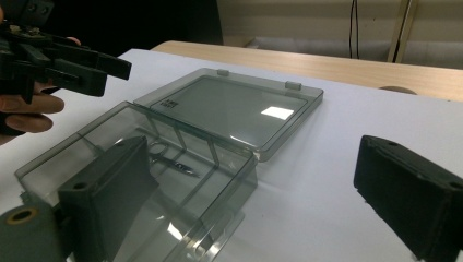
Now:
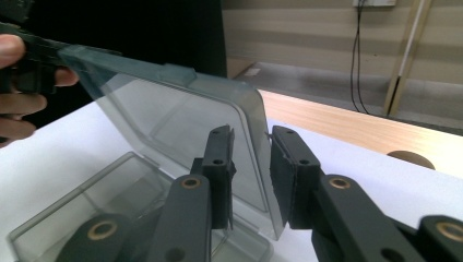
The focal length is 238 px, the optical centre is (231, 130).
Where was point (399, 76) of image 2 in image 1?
[399, 40]
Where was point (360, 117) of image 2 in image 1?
[351, 62]
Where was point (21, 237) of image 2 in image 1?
[27, 175]
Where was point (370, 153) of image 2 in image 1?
[356, 87]
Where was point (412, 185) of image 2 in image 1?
[394, 108]
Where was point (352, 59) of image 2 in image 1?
[350, 26]
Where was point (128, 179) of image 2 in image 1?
[124, 128]
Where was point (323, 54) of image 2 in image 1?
[321, 23]
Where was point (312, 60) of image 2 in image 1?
[310, 31]
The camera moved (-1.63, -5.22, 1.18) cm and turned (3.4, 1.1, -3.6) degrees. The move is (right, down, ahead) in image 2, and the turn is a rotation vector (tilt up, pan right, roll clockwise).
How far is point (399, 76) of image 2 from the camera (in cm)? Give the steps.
In image 1: (399, 40)
Lens distortion: small
Without the rotation = (399, 40) rotated by (-3.4, -1.1, 3.6) degrees = (394, 67)
Parallax in y = 67 − 76 = -9 px, too small to triangulate
Depth ≈ 123.9 cm
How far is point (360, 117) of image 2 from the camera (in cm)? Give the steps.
In image 1: (351, 62)
Lens distortion: small
Without the rotation = (351, 62) rotated by (-3.4, -1.1, 3.6) degrees = (347, 85)
Parallax in y = 85 − 117 = -32 px
Pixels from centre = 85 − 130 = -45 px
Depth = (focal length × move down − pixels from centre × move ahead) ÷ parallax = (238 × (-5.22) − (-45) × 1.18) ÷ (-32) = (-1242.36 − (-53.1)) ÷ (-32) = -1189.26 ÷ (-32) = 37.2 cm
